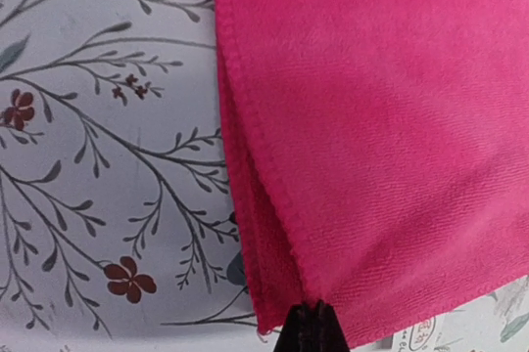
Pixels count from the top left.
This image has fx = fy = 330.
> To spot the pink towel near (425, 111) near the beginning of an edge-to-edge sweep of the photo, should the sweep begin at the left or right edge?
Right.
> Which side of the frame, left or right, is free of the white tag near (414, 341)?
Left.
